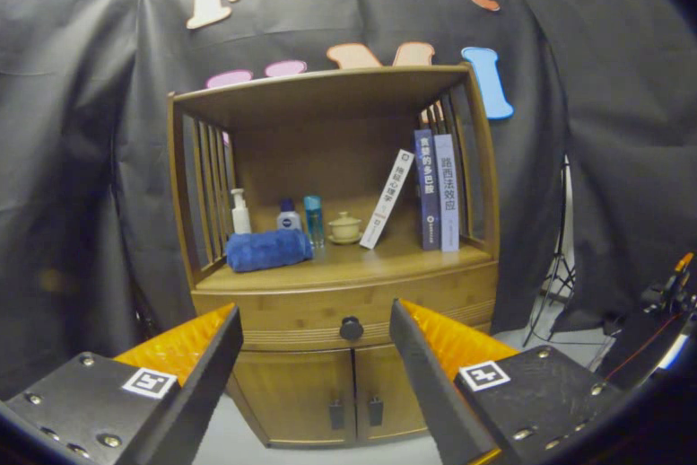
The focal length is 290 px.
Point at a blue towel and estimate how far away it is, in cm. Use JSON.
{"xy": [279, 248], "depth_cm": 57.2}
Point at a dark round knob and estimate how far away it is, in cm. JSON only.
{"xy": [351, 330], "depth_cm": 43.2}
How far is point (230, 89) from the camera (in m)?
0.452
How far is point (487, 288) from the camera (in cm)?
43.7
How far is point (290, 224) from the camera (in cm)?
74.3
